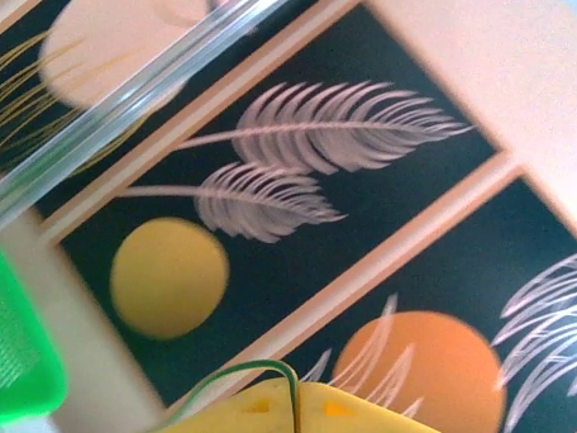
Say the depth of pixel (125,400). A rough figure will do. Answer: About 72 centimetres from the camera.
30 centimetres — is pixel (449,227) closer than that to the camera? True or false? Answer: false
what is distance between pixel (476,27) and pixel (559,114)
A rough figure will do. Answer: About 17 centimetres, straight-line.
